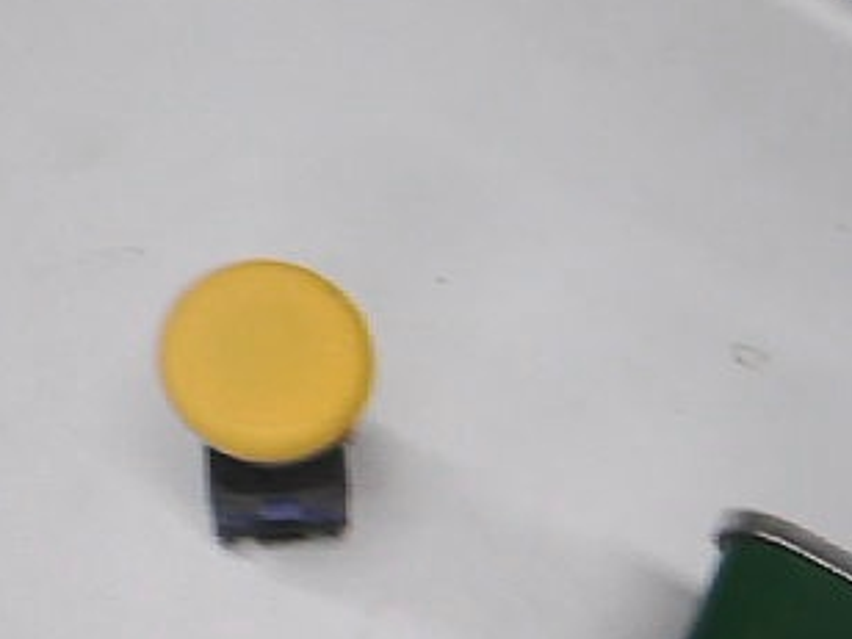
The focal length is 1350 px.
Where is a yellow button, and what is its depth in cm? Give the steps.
Pixel: (266, 355)
Edges: (161, 362), (372, 362)
Span in pixels = 372 − 161 = 211 px
Actual span ≈ 3.7 cm
Depth = focal length × actual span / span in pixels = 1350 × 3.7 / 211 = 23.7 cm
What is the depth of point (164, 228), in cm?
32.5
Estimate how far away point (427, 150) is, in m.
0.345
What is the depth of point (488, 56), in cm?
35.7
